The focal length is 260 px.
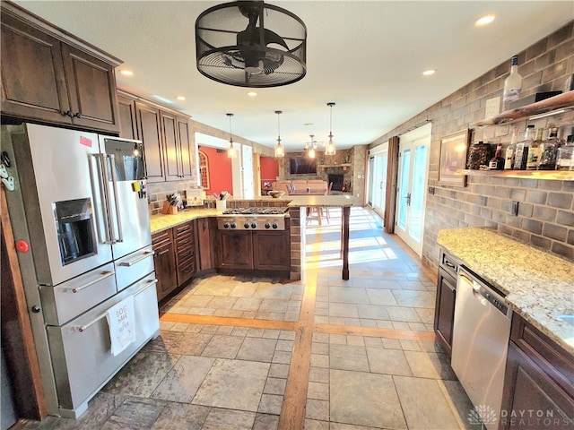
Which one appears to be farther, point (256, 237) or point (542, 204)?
point (256, 237)

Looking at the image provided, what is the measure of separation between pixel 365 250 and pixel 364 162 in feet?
19.2

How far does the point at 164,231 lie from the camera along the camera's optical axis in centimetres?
284

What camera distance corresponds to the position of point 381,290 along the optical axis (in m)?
3.19

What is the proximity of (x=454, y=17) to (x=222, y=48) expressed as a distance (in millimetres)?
1422

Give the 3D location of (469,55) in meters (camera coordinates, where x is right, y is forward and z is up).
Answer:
(1.43, 2.06, 1.24)

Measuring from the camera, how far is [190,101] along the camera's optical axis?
3.25m

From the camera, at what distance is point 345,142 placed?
876cm

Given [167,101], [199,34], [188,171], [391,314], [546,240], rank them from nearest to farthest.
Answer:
[199,34] → [546,240] → [391,314] → [167,101] → [188,171]

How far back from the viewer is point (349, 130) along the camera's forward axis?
5949mm

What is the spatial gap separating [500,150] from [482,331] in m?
1.61

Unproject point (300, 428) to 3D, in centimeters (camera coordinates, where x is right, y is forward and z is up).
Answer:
(8, 152, -123)

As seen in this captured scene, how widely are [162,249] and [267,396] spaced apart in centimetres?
180

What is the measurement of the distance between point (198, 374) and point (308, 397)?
0.82m

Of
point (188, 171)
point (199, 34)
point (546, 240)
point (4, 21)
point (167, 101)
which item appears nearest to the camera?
point (199, 34)

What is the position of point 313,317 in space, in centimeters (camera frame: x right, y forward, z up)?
(27, 266, -104)

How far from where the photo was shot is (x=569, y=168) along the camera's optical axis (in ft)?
4.65

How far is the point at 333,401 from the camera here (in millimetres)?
1697

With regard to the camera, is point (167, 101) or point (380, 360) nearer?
point (380, 360)

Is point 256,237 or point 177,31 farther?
point 256,237

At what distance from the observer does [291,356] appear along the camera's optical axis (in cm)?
211

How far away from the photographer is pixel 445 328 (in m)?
1.98

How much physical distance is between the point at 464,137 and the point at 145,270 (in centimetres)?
344
